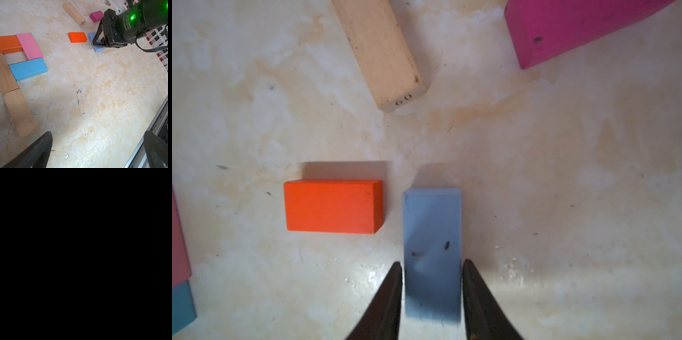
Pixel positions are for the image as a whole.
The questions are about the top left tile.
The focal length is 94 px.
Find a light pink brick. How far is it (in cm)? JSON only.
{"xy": [30, 45], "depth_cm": 20.1}
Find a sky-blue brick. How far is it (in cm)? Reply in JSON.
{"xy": [28, 69], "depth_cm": 18.5}
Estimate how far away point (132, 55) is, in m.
0.397
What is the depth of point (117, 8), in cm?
22.2
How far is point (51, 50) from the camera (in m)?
0.237
